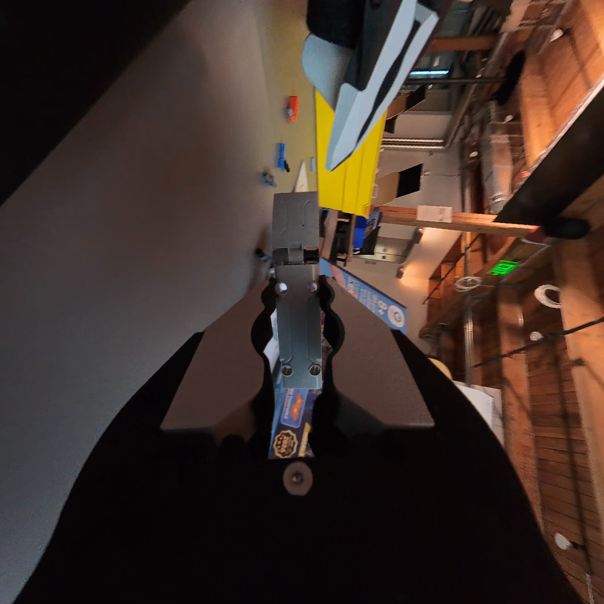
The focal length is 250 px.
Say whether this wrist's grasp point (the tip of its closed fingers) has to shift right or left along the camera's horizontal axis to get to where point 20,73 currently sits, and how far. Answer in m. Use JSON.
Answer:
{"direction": "left", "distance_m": 0.061}

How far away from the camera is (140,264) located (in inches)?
4.70

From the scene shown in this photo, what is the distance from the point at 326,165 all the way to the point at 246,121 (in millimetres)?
69

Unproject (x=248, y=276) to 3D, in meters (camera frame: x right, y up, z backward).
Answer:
(-0.051, 0.024, -0.242)

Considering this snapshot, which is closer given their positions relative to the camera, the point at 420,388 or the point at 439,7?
the point at 420,388

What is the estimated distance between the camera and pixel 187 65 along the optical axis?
12.7cm

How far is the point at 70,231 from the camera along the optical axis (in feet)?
0.291

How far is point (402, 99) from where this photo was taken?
9.749 ft

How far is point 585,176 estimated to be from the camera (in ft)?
8.253

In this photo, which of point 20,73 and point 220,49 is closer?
point 20,73

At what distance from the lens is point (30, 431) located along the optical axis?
8.7 cm

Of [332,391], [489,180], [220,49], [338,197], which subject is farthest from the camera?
[489,180]

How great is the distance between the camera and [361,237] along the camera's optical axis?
2.454 m

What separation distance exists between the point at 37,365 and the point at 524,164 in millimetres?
6646

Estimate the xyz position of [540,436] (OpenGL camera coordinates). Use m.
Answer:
(3.091, -1.736, -3.278)

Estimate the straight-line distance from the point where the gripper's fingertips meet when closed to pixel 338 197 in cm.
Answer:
39.1

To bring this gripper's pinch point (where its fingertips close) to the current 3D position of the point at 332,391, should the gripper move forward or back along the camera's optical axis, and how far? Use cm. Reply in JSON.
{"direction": "back", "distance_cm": 8.1}

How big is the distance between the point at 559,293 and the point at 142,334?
15.096 feet

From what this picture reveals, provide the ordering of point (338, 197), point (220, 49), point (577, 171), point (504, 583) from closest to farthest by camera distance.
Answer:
point (504, 583) → point (220, 49) → point (338, 197) → point (577, 171)

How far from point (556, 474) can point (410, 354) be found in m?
4.612

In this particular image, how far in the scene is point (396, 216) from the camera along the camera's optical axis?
11.631 ft

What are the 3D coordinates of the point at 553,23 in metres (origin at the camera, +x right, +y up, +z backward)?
(4.367, 4.825, -4.394)

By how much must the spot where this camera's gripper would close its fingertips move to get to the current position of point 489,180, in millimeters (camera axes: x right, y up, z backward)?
(3054, 1966, -3962)

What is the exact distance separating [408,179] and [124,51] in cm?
272.7

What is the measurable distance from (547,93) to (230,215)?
6855 mm

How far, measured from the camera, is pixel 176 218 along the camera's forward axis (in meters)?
0.137

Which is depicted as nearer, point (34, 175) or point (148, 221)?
point (34, 175)
